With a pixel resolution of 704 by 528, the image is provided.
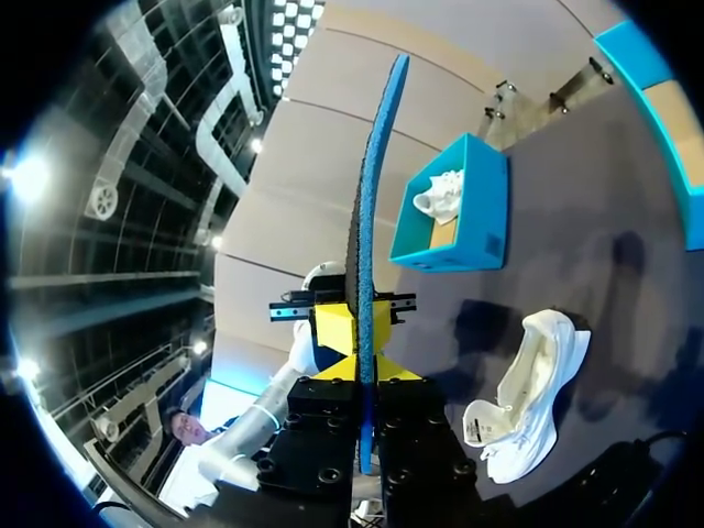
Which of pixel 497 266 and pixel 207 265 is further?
pixel 207 265

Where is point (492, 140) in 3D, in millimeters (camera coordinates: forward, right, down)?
(1674, 1153, -1208)

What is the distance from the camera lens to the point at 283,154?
65.70 inches

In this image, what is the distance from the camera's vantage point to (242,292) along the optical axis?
5.354ft

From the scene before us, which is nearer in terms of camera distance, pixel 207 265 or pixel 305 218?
pixel 305 218

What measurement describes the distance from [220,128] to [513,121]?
558.0 centimetres

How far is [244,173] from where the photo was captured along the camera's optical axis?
526.7 cm

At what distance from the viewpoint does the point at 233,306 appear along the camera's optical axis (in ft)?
5.484

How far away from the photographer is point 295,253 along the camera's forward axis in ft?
5.530

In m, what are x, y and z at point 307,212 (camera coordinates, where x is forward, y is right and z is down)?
(1.788, -0.486, -0.466)

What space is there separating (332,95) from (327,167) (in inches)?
26.86

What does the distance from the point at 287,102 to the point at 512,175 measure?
1.920m

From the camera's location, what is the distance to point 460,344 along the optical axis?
0.513 metres

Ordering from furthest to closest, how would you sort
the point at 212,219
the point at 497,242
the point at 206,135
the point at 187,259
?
1. the point at 212,219
2. the point at 187,259
3. the point at 206,135
4. the point at 497,242

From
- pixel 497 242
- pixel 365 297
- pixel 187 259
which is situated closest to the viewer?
pixel 365 297

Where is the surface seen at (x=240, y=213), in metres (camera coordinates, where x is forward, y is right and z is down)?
(1.607, -1.013, -0.450)

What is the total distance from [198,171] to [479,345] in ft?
20.331

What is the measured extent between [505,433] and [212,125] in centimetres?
580.8

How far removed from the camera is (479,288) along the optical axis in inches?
20.03

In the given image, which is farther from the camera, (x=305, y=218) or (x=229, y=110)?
(x=229, y=110)

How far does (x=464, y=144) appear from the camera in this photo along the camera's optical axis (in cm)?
48.3

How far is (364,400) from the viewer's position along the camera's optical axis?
0.090m

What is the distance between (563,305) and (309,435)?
0.402 meters
